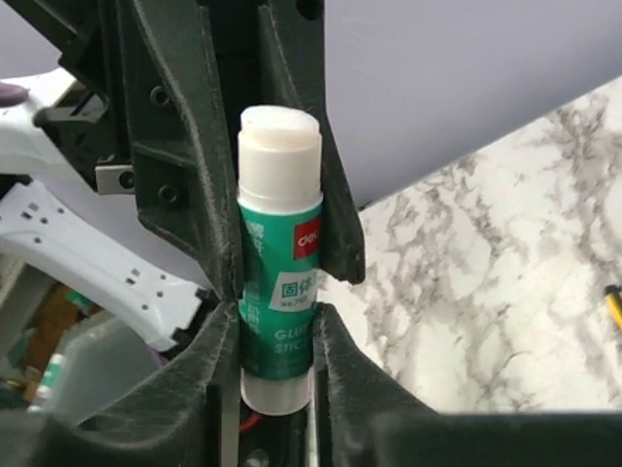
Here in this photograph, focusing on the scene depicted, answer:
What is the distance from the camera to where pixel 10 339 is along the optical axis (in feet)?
7.49

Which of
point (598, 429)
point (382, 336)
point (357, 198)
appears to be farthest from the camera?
point (357, 198)

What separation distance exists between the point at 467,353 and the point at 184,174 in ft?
1.29

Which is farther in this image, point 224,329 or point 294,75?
point 294,75

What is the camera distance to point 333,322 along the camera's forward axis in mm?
125

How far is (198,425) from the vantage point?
0.07 m

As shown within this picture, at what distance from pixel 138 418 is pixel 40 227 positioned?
453 mm

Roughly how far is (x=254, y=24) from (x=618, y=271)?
415mm

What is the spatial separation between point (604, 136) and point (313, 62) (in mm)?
532

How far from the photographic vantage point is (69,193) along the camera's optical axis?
2.658 feet

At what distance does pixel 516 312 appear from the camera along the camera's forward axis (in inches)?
19.66

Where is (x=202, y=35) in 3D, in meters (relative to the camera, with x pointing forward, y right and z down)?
(0.142, -0.028, -0.051)

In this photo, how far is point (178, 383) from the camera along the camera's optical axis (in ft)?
0.29

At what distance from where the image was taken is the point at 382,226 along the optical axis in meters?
0.70

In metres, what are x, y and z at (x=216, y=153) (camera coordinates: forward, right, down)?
(0.125, -0.021, -0.018)

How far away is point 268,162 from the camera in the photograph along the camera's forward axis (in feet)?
0.36

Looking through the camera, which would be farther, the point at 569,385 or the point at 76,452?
the point at 569,385

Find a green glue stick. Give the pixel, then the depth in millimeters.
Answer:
(278,246), 118 millimeters
